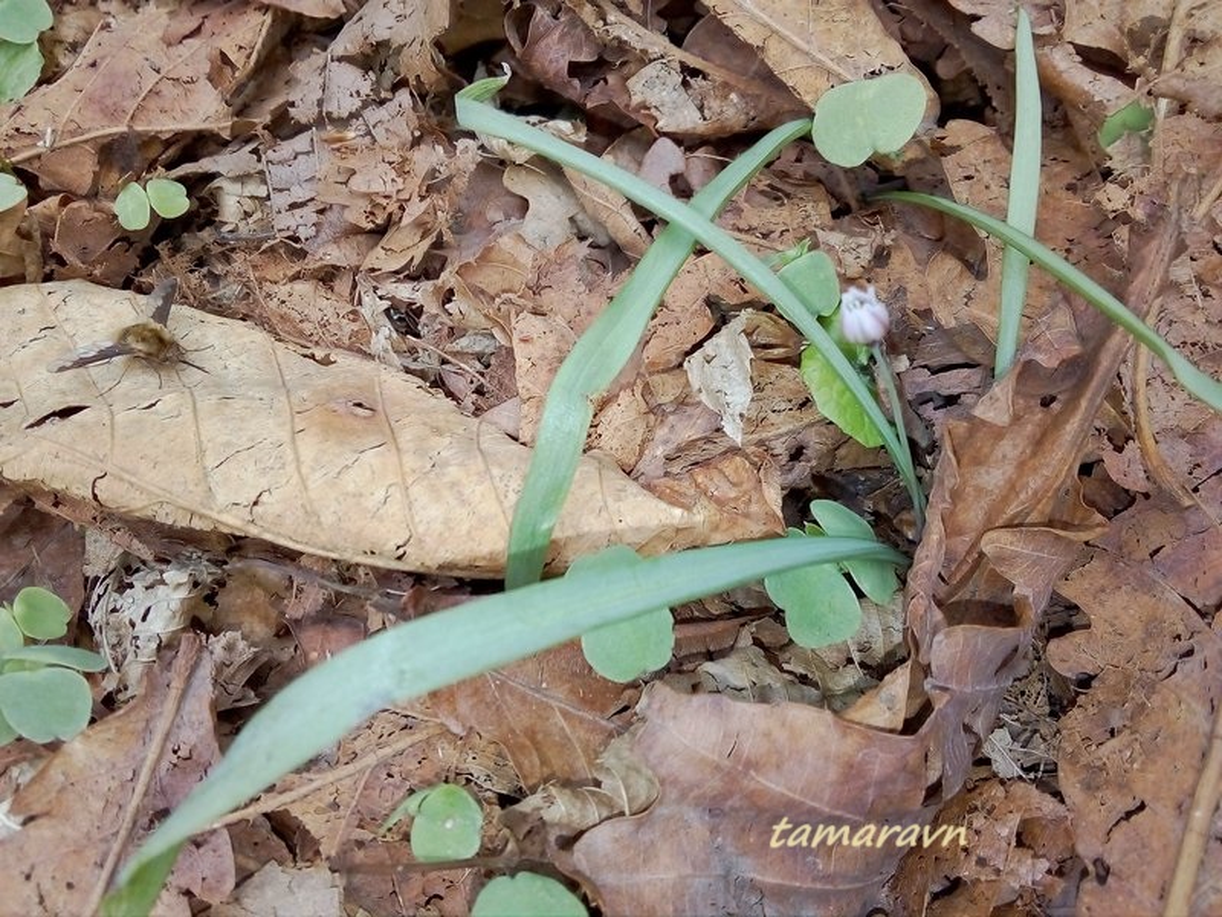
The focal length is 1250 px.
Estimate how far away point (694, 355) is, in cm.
17.7
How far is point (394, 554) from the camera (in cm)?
16.0
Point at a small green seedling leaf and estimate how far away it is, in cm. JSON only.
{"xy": [630, 633], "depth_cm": 15.5}
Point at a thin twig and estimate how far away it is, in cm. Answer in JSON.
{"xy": [329, 777], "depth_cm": 16.0}
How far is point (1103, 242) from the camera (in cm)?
17.6
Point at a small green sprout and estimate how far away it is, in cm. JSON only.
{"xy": [828, 583], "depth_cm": 16.1}
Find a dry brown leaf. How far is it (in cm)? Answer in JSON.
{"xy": [539, 714], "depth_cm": 16.0}
